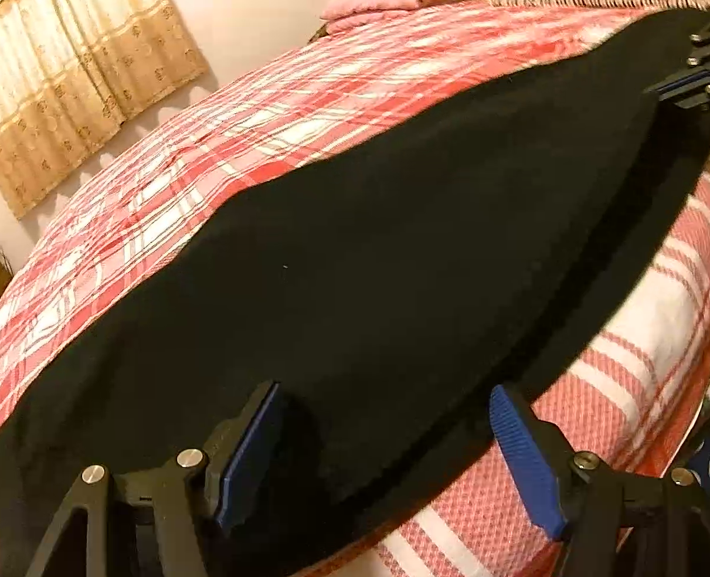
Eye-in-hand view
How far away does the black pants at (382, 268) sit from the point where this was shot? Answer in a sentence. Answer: That's 13.4 cm.
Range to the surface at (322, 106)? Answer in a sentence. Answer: Its depth is about 36.3 cm.
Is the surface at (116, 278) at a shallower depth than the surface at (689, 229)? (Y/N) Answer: N.
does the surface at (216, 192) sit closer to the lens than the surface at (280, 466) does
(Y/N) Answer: N.
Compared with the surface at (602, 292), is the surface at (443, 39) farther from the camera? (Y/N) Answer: Y.
